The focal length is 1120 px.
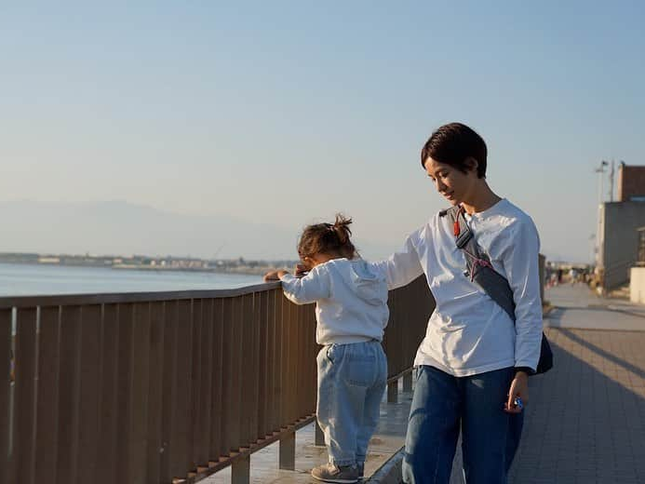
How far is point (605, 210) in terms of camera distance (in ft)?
190

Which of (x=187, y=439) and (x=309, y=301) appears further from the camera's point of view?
(x=309, y=301)

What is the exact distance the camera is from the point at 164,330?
4638 mm

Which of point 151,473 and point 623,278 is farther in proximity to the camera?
point 623,278

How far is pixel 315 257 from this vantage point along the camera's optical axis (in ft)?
19.6

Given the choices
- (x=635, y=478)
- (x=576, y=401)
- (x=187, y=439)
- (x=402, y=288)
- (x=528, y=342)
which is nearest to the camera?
(x=528, y=342)

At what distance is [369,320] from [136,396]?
181 cm

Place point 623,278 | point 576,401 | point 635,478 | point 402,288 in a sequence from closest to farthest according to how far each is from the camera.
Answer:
point 635,478, point 402,288, point 576,401, point 623,278

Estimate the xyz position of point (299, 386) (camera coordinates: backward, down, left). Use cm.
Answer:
(-673, 87, 14)

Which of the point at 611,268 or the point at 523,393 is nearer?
the point at 523,393

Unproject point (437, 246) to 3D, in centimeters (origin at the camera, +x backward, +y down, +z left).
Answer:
(-421, 2, -43)

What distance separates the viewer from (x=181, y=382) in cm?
486

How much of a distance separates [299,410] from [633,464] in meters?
2.85

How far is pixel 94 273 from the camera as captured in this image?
235ft

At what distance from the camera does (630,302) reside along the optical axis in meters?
40.8

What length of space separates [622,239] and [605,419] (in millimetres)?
49109

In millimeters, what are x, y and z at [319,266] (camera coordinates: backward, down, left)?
(-5824, 129, 15)

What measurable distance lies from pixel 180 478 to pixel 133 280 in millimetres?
47872

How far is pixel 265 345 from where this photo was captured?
6.08m

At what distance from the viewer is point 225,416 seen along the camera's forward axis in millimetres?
5476

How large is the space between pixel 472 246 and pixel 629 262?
53.8m

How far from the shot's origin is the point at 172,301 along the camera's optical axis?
474 centimetres

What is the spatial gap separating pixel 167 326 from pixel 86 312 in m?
0.78
